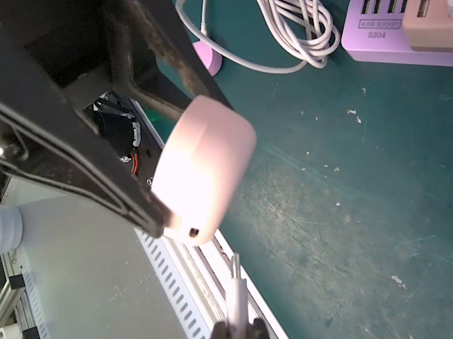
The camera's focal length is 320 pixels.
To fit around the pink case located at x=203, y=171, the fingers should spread 2.6 cm.
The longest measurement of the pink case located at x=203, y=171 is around 4.6 cm.
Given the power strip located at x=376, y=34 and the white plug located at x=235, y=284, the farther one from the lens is the power strip.
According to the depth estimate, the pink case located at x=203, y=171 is 9.7 cm from the camera.
